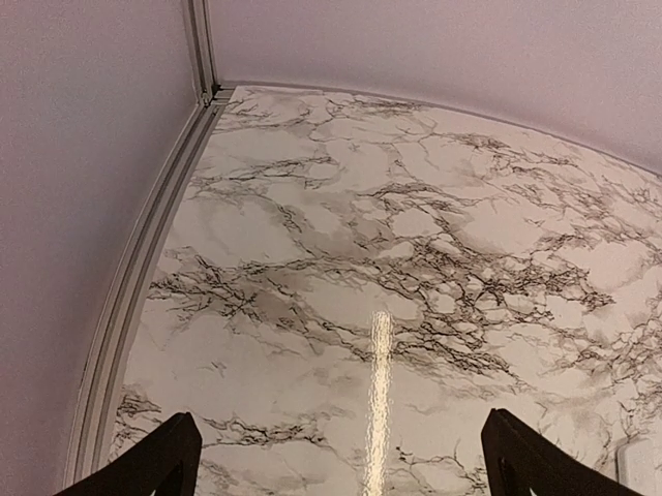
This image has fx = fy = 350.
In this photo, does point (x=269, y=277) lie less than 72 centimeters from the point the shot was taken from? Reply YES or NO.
YES
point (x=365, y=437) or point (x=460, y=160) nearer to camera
point (x=365, y=437)
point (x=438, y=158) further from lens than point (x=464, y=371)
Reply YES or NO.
YES
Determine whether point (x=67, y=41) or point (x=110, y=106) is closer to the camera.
point (x=67, y=41)
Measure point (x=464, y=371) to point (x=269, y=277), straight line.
roughly 20.6 centimeters
